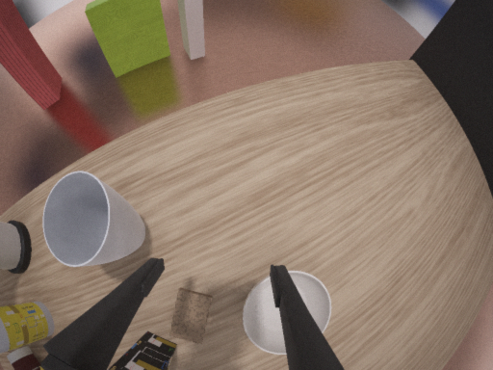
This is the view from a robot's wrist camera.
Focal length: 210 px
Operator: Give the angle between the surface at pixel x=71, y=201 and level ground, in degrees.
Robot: 87
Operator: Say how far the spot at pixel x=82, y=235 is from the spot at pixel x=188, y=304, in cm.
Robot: 14.2
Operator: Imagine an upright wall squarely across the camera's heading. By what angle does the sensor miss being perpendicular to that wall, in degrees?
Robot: 18
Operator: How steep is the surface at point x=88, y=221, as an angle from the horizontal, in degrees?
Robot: 82
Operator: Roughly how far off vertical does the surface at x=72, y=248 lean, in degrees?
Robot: 3
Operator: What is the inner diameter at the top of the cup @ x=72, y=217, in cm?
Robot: 7.6
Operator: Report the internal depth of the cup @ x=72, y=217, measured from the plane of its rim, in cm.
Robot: 10.9
